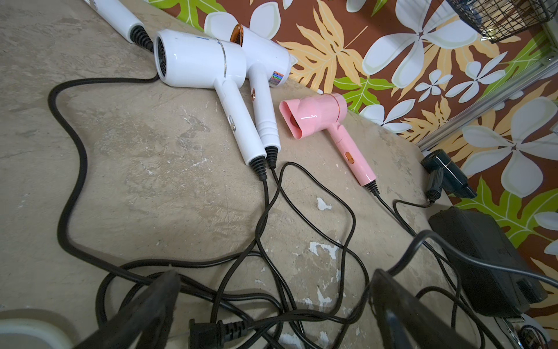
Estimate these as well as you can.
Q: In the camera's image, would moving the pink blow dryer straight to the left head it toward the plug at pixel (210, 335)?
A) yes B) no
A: A
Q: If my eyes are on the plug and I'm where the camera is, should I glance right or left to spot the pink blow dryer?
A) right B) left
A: A
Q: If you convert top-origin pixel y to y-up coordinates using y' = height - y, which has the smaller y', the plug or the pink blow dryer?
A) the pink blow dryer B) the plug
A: B
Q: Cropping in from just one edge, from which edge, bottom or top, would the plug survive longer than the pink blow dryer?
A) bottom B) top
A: B
